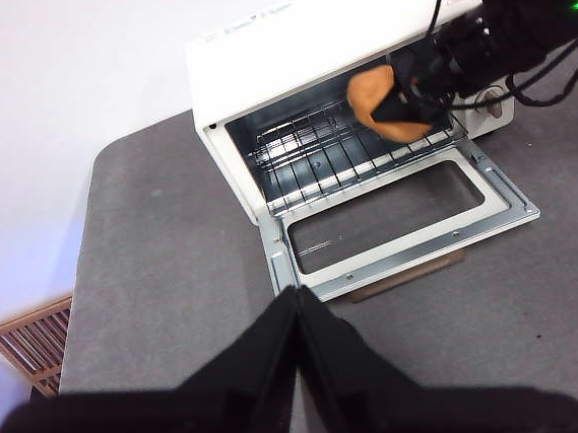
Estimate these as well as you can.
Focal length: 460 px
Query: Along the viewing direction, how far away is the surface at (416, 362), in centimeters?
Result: 46.2 cm
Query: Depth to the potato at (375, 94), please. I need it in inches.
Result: 19.0 in
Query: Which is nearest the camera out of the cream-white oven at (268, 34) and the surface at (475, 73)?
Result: the surface at (475, 73)
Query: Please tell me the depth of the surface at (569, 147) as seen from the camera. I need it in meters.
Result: 0.566 m
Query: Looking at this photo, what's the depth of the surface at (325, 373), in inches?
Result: 3.3 in
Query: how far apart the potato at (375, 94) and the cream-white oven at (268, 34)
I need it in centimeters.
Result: 17.4 cm
